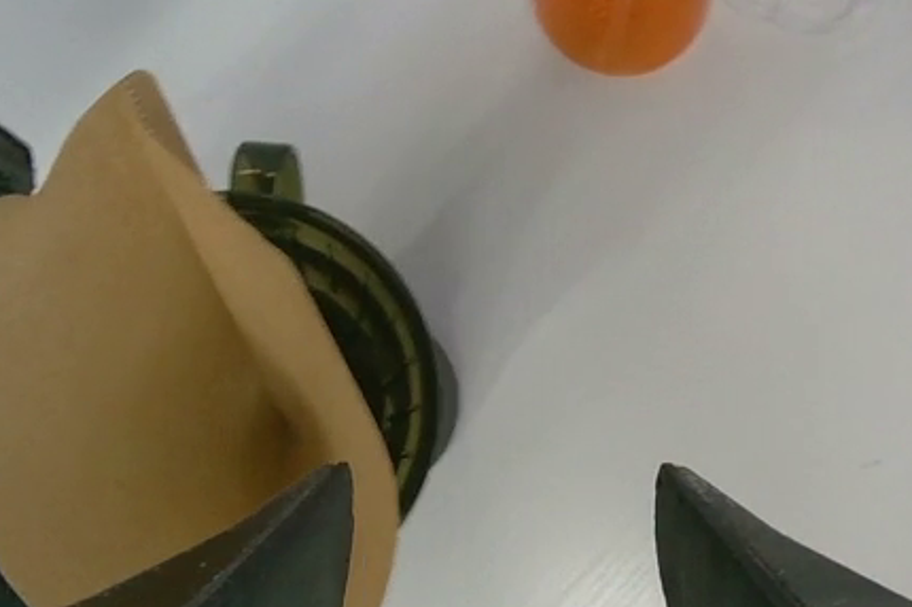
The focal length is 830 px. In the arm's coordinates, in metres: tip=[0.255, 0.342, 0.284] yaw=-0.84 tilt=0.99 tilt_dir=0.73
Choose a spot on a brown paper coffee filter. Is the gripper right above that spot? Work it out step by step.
Brown paper coffee filter: at (162, 383)
Where the gripper would land: (511, 475)
Error right in the image ≈ -0.077 m
Error up in the image ≈ 0.022 m
Image right, in the arm's axes = (cos(yaw), sin(yaw)) = (cos(-0.84), sin(-0.84)) = (0.667, -0.745)
Image up, in the arm's axes = (-sin(yaw), cos(yaw)) = (0.745, 0.667)
Move = error right * image right + error up * image up = -0.077 * (0.667, -0.745) + 0.022 * (0.745, 0.667) = (-0.035, 0.072) m
Target = tip + move = (0.255, 0.342) + (-0.035, 0.072) = (0.220, 0.414) m
Length of the move = sqrt((-0.035)^2 + 0.072^2) = 0.080 m
Lined up (within 0.02 m)? 0.080 >= 0.02, so no
